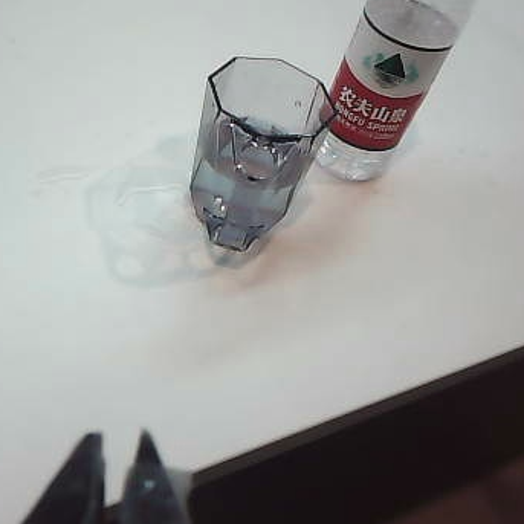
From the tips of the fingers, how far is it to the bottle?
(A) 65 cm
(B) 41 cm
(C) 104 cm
B
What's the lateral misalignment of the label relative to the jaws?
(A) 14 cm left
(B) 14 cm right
B
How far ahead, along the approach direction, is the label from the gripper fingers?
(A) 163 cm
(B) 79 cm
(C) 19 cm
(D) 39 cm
D
